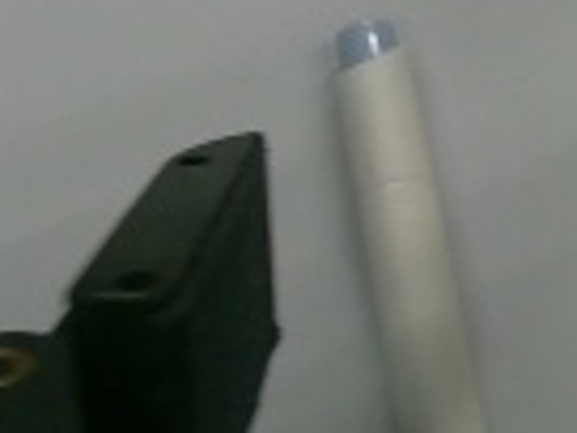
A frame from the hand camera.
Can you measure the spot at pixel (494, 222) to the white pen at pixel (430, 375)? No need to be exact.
31 millimeters.
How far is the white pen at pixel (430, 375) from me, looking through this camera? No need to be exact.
138 millimeters.
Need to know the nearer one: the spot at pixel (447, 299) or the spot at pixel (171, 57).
The spot at pixel (447, 299).
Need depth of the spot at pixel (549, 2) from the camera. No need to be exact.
163 millimeters.
